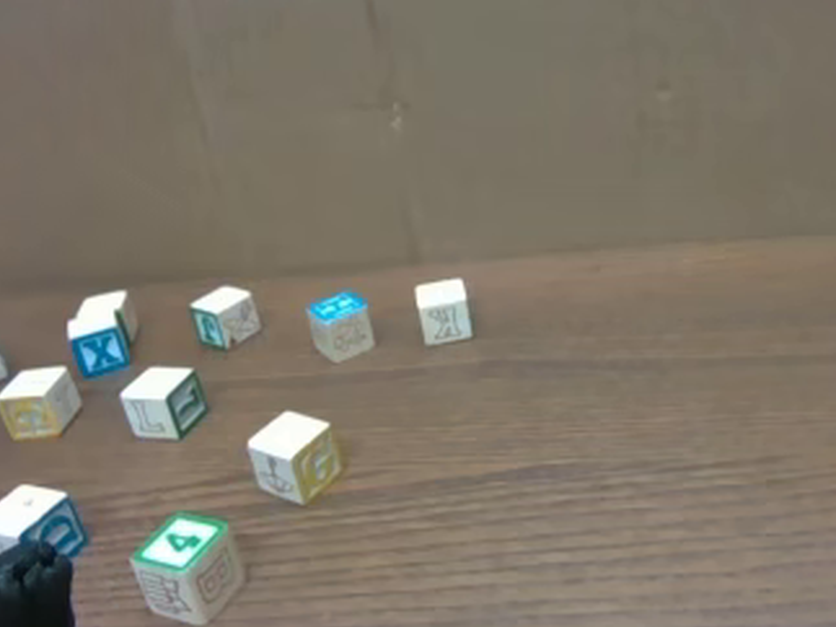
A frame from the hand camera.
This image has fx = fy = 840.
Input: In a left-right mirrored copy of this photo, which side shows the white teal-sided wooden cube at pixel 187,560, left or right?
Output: right
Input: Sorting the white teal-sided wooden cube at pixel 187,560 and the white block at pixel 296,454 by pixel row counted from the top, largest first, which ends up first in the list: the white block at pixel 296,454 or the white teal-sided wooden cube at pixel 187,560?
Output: the white teal-sided wooden cube
